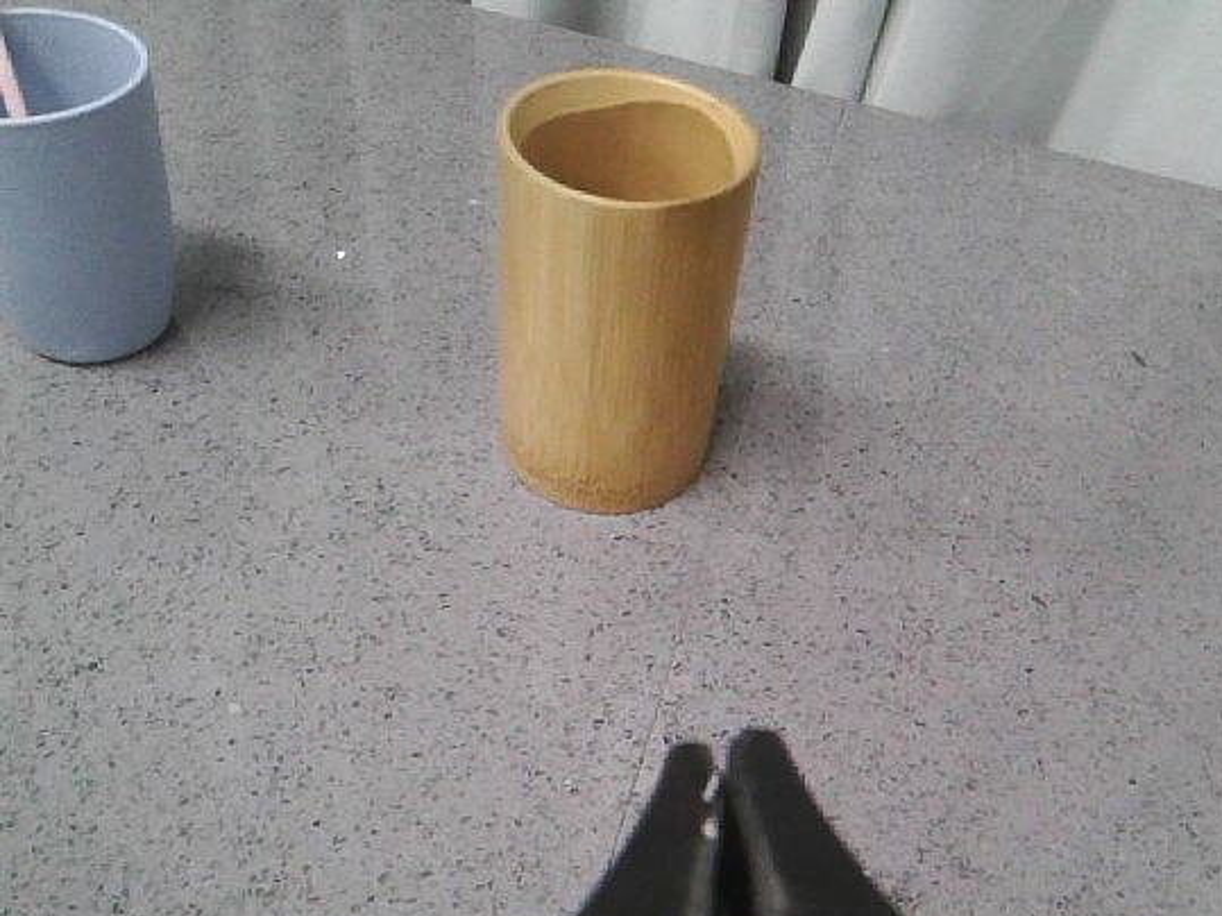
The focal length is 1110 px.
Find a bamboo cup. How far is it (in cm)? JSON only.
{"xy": [631, 168], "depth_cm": 38.5}
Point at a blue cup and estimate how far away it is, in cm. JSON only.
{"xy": [87, 255], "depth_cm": 37.8}
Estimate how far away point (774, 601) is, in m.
0.39
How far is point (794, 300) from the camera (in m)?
0.52
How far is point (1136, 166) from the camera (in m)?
0.66
